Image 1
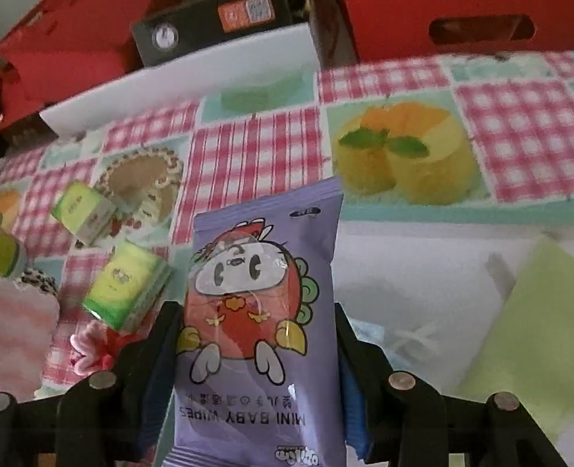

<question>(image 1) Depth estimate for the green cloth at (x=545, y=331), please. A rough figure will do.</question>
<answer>Around 168 mm.</answer>
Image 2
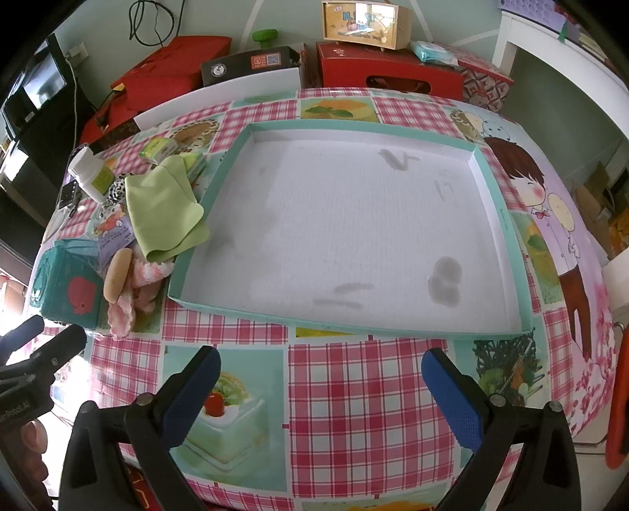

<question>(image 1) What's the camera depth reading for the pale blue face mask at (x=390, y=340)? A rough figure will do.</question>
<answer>197 mm, roughly.</answer>
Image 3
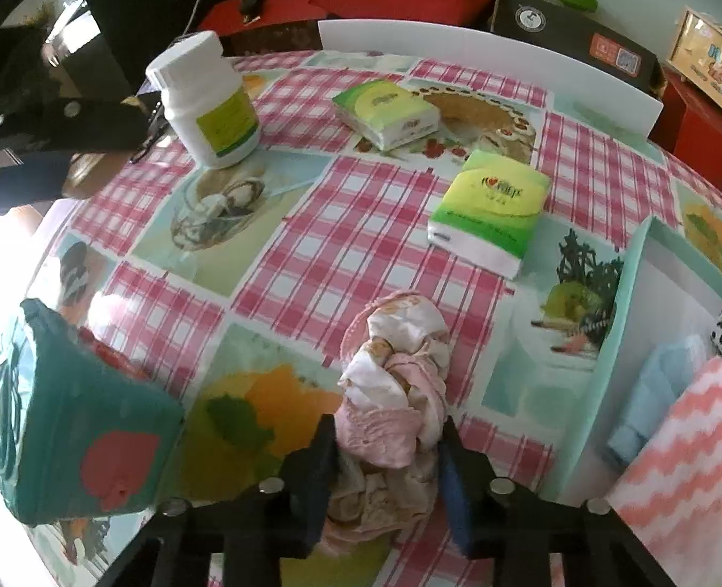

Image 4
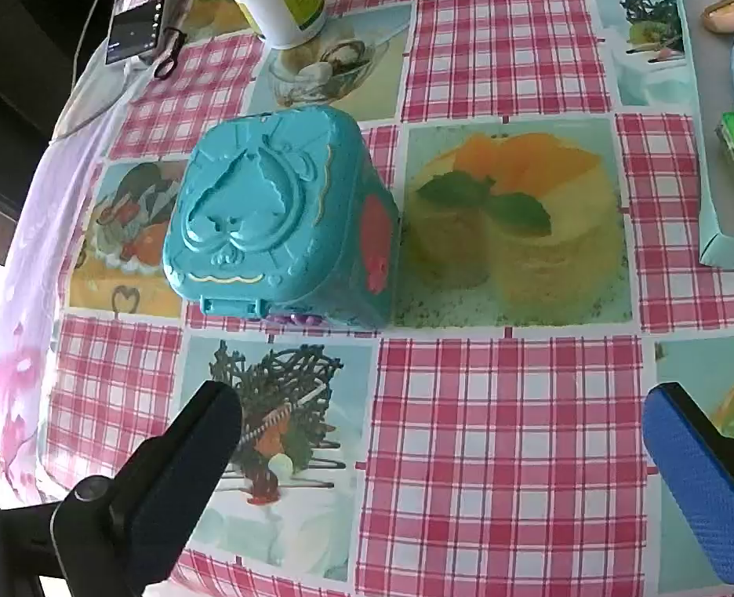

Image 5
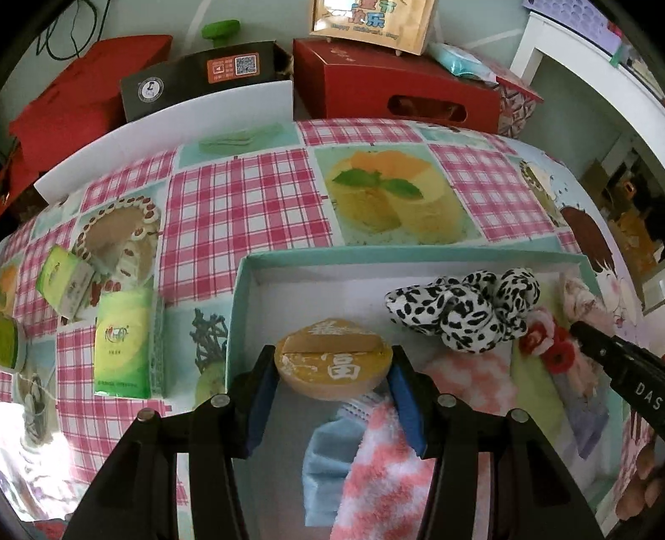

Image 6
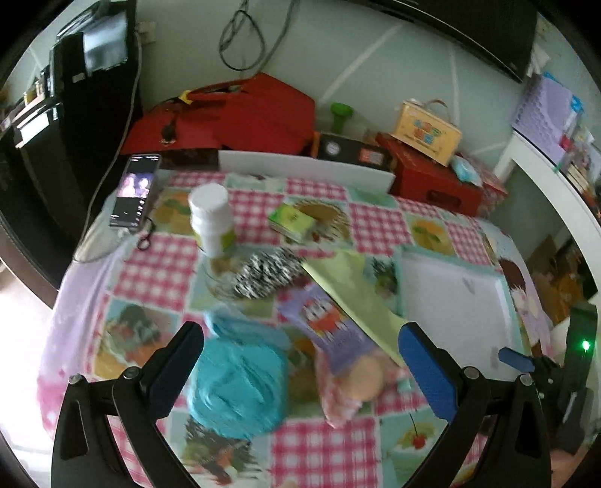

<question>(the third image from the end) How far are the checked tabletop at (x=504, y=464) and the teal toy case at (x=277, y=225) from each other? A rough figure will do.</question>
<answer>Just about 132 mm.</answer>
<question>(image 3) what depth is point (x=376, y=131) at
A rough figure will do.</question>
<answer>187 mm or so.</answer>
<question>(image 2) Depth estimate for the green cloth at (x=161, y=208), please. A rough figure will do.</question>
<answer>193 mm.</answer>
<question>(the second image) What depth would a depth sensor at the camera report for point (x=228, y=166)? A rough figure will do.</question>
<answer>The depth is 231 mm.</answer>
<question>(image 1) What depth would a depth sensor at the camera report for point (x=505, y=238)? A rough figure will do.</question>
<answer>205 mm or so.</answer>
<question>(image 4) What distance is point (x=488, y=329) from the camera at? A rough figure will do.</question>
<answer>The camera is 214 mm from point (x=488, y=329).</answer>
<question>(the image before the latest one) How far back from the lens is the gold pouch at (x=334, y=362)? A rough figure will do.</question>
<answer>It's roughly 99 mm from the lens.</answer>
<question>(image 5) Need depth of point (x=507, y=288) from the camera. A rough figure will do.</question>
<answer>Point (x=507, y=288) sits about 105 mm away.</answer>
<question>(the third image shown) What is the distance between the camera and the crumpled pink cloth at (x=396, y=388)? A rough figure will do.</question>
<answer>100 mm from the camera.</answer>
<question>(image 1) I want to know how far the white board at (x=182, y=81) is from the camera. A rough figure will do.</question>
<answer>The depth is 386 mm.</answer>
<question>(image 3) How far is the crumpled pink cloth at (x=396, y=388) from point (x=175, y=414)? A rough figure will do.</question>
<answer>Somewhere around 108 mm.</answer>
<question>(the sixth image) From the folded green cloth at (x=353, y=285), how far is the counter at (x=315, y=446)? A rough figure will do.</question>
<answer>The distance is about 202 mm.</answer>
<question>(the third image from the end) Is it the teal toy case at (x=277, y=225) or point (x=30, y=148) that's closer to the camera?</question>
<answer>The teal toy case at (x=277, y=225).</answer>
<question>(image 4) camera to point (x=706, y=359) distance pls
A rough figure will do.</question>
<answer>Estimated at 172 mm.</answer>
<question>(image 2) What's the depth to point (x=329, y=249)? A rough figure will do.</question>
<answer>That's 200 mm.</answer>
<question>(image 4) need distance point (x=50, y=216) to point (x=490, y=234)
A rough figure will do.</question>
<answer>approx 363 mm</answer>
